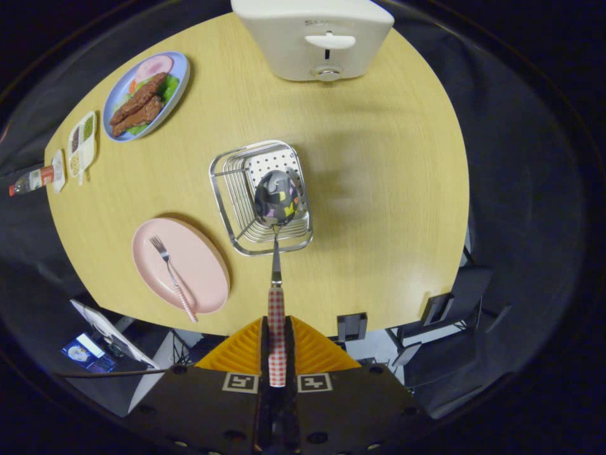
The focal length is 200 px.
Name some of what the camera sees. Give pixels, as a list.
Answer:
- wire cutlery holder [229, 189]
- toaster [313, 34]
- spoon [276, 253]

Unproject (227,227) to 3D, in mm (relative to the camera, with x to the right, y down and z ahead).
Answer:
(-65, 0, 167)

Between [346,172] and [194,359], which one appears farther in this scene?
[194,359]

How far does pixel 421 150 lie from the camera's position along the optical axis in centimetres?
21.8

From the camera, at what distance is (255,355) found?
8.5cm

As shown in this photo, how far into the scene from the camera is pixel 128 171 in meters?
0.243

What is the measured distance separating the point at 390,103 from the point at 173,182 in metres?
0.331

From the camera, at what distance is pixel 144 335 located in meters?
0.970

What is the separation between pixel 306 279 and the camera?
295mm

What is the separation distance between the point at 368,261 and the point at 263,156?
0.214 m

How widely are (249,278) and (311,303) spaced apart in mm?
111

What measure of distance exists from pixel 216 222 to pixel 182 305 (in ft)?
0.699

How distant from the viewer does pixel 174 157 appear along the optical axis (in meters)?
0.238

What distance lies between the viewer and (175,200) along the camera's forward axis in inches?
10.30

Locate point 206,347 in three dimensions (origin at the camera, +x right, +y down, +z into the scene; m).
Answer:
(-0.610, 0.898, 0.988)

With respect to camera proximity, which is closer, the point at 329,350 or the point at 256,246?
the point at 329,350

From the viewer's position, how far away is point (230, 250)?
0.933 ft

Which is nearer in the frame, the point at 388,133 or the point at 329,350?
the point at 329,350
